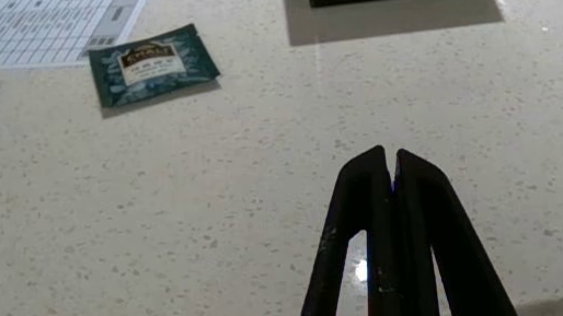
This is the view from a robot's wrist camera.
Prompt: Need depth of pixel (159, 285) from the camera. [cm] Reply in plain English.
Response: The depth of pixel (159, 285) is 33.0 centimetres.

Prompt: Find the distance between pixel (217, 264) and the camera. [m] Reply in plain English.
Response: The range from the camera to pixel (217, 264) is 0.336 metres.

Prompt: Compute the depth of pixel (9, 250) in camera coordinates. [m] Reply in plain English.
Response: Along the camera's viewing axis, pixel (9, 250) is 0.363 metres out.

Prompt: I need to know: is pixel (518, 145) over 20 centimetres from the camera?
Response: Yes

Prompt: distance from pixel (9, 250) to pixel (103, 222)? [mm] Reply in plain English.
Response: As the crow flies, pixel (9, 250) to pixel (103, 222) is 47 millimetres.

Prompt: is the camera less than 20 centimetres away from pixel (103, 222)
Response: No

